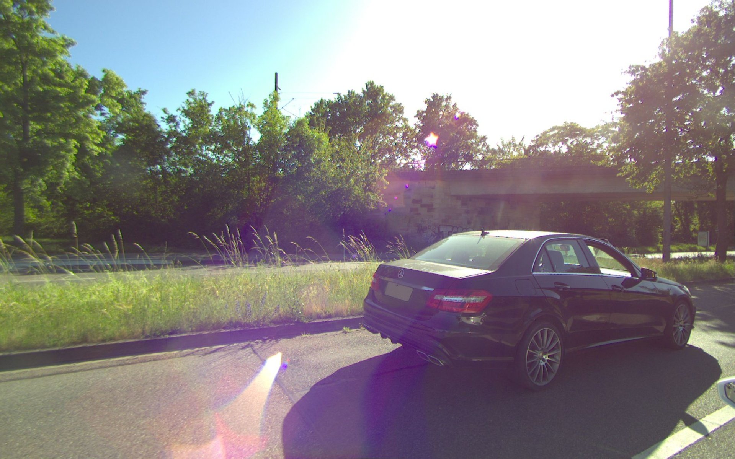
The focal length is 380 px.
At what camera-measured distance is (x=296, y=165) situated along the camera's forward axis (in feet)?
84.6

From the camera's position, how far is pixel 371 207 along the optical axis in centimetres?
2676

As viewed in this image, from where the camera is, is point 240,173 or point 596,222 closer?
point 240,173

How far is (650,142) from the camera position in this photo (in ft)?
48.5

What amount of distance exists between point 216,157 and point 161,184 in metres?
4.12

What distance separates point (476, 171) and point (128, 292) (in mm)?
26484

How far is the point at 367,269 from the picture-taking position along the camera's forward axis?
10.6 feet

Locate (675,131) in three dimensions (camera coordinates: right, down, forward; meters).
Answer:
(14.13, -4.47, 17.44)

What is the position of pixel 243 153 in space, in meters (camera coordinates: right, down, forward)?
(-8.22, -4.92, 24.44)

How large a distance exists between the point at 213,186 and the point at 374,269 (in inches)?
948

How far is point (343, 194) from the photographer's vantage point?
86.0ft

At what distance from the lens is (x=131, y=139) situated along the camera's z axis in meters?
26.0

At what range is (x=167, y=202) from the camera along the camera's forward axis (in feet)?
85.3

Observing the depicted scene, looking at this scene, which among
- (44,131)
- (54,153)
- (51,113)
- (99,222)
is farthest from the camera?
(99,222)

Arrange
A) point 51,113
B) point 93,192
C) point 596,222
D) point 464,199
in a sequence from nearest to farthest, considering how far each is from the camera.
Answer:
1. point 51,113
2. point 93,192
3. point 464,199
4. point 596,222

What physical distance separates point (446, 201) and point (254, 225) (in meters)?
14.9

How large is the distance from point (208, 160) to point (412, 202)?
15436 millimetres

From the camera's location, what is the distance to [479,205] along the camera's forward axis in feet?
107

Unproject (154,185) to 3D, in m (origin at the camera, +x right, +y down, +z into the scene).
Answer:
(-13.84, -2.87, 24.15)

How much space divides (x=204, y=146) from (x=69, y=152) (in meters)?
11.0

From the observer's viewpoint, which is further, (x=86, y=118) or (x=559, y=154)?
(x=559, y=154)

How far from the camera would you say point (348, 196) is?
25934 millimetres

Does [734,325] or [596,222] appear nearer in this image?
[734,325]
